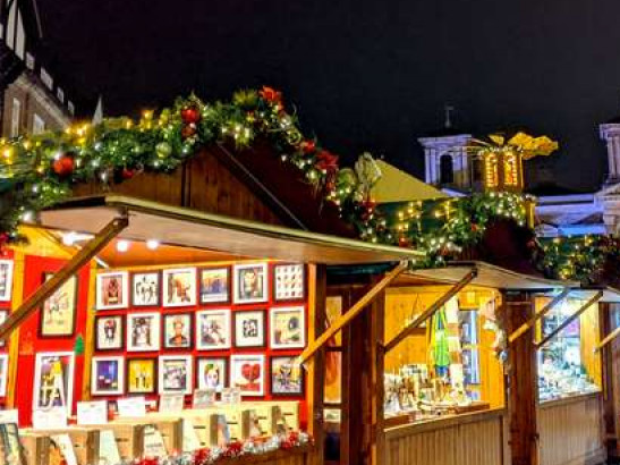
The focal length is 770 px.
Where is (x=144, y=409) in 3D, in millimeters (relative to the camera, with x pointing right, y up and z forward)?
(-1049, -1136, 5006)

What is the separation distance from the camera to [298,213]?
5372mm

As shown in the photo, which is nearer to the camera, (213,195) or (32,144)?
(32,144)

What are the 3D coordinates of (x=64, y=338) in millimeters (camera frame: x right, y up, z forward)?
(-1790, -779, 5808)

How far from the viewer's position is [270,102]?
4.95 m

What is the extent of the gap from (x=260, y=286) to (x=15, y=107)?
19832 mm

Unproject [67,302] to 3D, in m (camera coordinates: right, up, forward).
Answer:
(-1.77, -0.51, 5.83)

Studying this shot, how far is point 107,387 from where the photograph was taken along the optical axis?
6333mm

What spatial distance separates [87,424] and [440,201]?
391 cm

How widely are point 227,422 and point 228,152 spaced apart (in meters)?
1.77

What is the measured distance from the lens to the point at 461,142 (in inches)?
2009

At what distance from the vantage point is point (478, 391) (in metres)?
8.76

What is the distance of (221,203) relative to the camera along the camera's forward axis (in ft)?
15.9

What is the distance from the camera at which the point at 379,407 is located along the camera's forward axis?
615 centimetres

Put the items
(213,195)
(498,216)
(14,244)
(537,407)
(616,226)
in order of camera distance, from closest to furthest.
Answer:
1. (14,244)
2. (213,195)
3. (498,216)
4. (537,407)
5. (616,226)

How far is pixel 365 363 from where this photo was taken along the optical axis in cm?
620

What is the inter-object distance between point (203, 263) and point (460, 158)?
4653 cm

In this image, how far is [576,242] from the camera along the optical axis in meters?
9.01

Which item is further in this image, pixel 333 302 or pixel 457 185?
pixel 457 185

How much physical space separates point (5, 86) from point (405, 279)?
60.0 feet

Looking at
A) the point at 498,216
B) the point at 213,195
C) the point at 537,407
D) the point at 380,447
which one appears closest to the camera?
the point at 213,195

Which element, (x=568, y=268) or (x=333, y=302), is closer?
(x=333, y=302)

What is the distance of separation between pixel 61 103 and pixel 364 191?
969 inches
